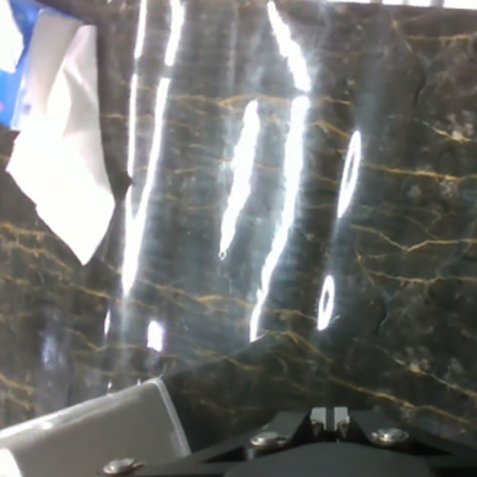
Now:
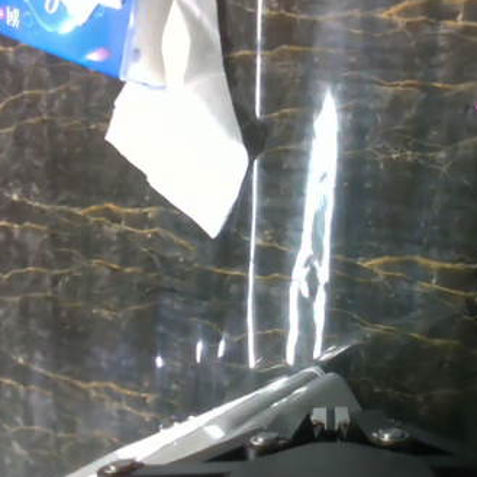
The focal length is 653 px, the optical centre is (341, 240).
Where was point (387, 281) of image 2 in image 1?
[215, 315]
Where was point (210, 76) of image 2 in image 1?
[87, 132]
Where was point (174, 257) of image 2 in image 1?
[55, 275]
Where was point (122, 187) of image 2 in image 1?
[17, 212]
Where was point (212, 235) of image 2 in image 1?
[83, 262]
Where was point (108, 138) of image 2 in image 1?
[8, 170]
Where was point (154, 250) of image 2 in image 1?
[40, 267]
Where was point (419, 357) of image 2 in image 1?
[234, 379]
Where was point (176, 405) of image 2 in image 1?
[49, 399]
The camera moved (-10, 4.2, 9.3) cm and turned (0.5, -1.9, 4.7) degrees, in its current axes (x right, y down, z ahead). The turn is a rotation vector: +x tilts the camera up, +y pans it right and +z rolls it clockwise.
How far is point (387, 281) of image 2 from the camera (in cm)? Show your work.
Same point in image 1: (215, 315)
Lens distortion: small
With the camera's turn undone = (215, 315) rotated by (-0.5, 1.9, -4.7) degrees = (244, 329)
Shift in x = 244 - 387 = -143 px
Pixels from centre = 244 - 341 = -97 px
Depth = (focal length * move right - pixels from centre * move ahead) / shift = (653 * (-10) - (-97) * 9.3) / (-143) = (-6530 - (-902.1)) / (-143) = -5627.9 / (-143) = 39.4 cm
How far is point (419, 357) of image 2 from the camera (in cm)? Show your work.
Same point in image 1: (234, 379)
Lens distortion: small
With the camera's turn undone = (234, 379) rotated by (-0.5, 1.9, -4.7) degrees = (268, 392)
Shift in x = 268 - 419 = -151 px
Pixels from centre = 268 - 341 = -73 px
Depth = (focal length * move right - pixels from centre * move ahead) / shift = (653 * (-10) - (-73) * 9.3) / (-151) = (-6530 - (-678.9)) / (-151) = -5851.1 / (-151) = 38.7 cm
